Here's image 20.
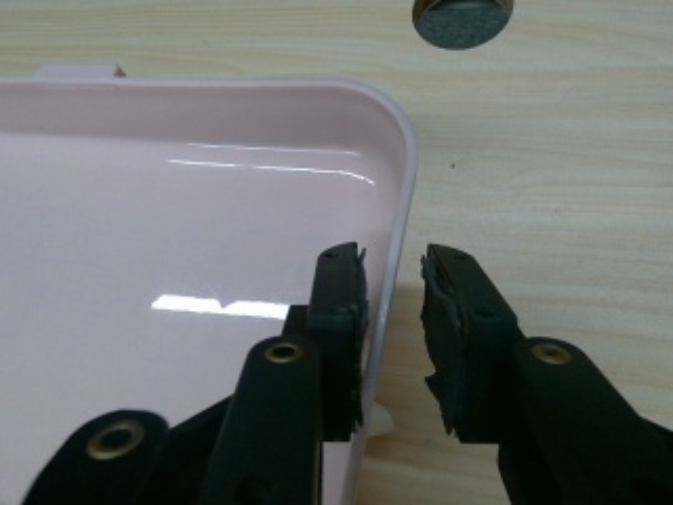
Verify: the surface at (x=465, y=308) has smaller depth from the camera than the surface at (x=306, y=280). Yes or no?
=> Yes
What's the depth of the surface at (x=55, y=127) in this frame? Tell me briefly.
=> Its depth is about 7.9 in.
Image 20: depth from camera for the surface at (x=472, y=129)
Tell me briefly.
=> Roughly 8.2 in from the viewpoint.
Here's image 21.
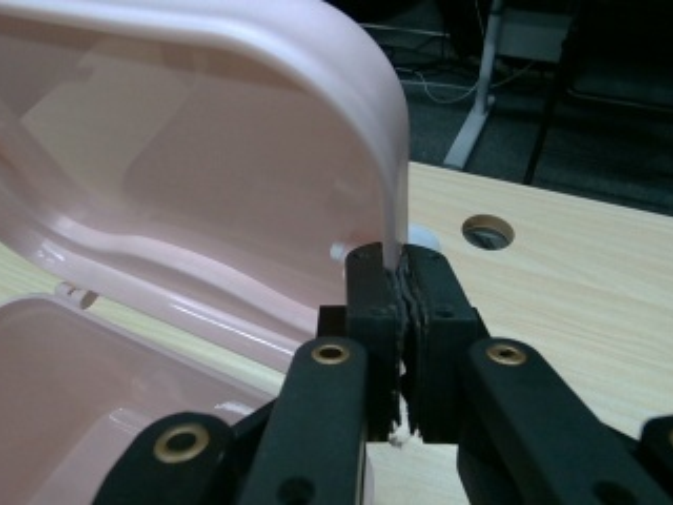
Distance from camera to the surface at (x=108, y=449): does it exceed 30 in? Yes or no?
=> No
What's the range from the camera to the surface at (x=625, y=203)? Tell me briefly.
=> About 53.7 in from the camera.
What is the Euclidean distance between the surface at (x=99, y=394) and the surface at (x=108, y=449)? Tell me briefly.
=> I'd say 1.5 in.
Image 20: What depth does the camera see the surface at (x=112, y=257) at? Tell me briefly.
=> Depth: 7.5 in.
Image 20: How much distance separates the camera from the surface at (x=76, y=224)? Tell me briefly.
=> Estimated at 7.8 in.
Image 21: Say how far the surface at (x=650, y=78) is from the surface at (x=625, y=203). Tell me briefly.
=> About 17.7 in.
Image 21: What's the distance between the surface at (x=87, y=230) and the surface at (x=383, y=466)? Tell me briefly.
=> ~8.8 in
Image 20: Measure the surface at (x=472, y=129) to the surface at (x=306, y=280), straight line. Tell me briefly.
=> 4.2 in
